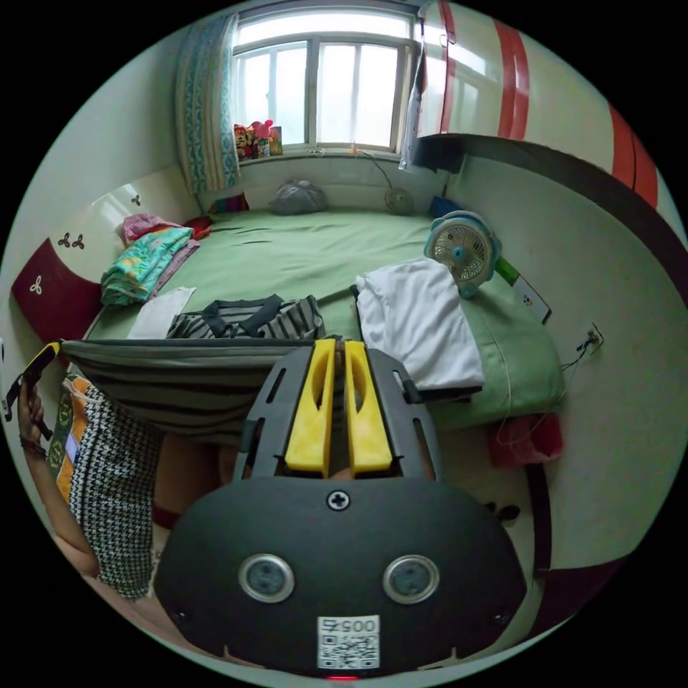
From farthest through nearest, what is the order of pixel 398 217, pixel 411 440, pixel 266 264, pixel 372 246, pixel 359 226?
pixel 398 217
pixel 359 226
pixel 372 246
pixel 266 264
pixel 411 440

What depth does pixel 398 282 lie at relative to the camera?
1.341 feet

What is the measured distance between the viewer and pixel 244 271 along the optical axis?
65.6 centimetres

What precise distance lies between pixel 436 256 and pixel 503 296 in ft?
1.055

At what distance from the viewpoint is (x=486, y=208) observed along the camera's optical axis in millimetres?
821

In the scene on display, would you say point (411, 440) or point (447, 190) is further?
point (447, 190)

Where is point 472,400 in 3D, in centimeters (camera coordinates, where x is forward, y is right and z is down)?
(39.5, 29.9, 12.1)

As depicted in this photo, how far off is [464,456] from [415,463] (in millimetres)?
889

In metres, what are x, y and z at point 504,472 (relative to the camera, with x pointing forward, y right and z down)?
(0.608, 0.719, 0.556)

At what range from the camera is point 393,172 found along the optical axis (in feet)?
3.436

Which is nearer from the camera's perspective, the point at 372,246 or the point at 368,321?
the point at 368,321

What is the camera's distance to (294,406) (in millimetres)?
76

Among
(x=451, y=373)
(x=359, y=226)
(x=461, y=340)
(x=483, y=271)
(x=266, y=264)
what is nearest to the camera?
(x=451, y=373)

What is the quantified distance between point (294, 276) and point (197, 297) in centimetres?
34.7

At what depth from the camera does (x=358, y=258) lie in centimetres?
71.6

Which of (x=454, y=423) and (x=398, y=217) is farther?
(x=398, y=217)

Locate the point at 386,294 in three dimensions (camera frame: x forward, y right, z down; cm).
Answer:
(36.1, 8.2, -9.8)

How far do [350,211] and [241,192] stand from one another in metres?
0.830

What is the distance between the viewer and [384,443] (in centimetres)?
6.5

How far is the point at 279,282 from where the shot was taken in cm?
60.9

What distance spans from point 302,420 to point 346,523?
41 mm

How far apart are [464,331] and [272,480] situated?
1.427 ft

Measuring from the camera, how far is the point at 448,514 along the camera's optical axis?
0.038 metres
